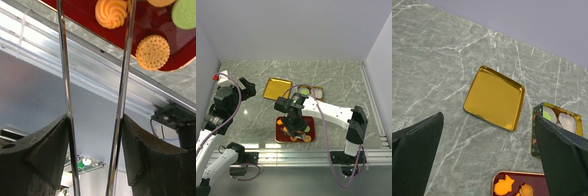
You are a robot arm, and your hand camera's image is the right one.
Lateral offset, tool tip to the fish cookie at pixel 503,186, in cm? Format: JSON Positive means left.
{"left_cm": -2.8}

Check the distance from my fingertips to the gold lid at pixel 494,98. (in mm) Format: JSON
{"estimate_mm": 362}

